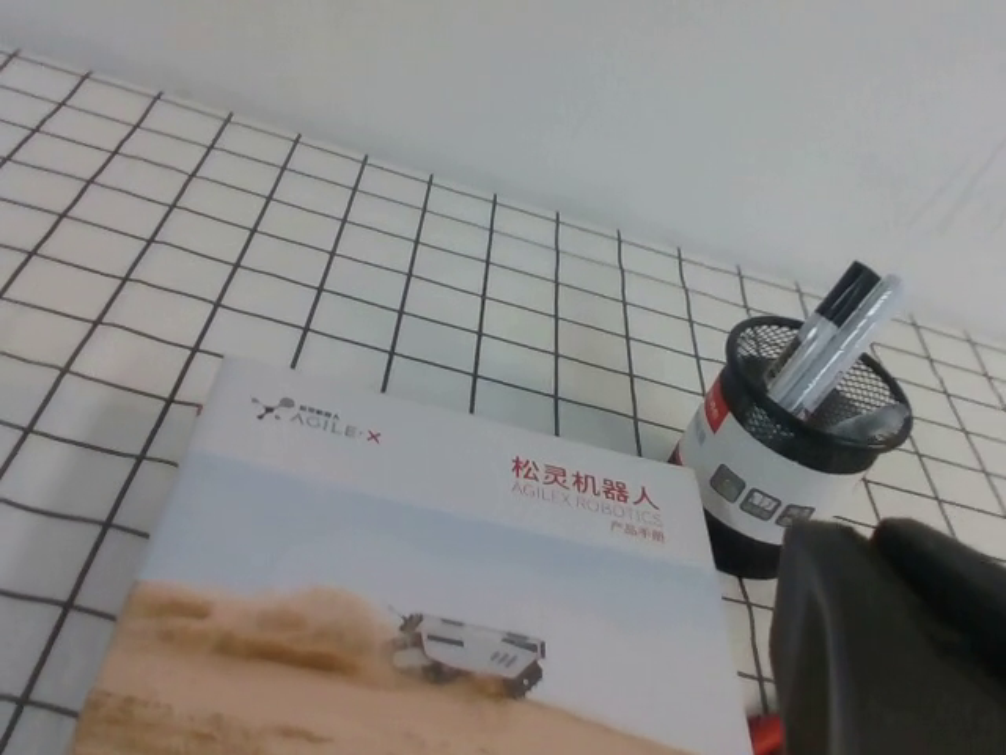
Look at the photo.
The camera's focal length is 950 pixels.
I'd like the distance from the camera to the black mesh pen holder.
43.5 cm

